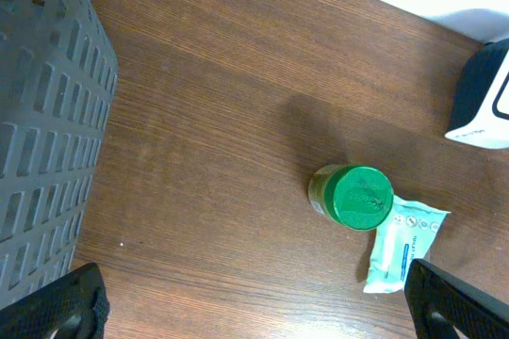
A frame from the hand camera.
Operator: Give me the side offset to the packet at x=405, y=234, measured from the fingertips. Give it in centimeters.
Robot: right: 18.7
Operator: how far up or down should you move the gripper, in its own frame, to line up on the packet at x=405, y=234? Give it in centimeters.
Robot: down: 16.9
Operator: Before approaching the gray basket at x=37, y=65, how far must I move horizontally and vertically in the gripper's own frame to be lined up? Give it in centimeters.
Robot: left: 11.6; up: 5.1
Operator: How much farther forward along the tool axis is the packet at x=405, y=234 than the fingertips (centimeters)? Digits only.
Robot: 23.9
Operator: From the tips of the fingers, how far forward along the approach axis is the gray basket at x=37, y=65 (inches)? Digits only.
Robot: 3.8
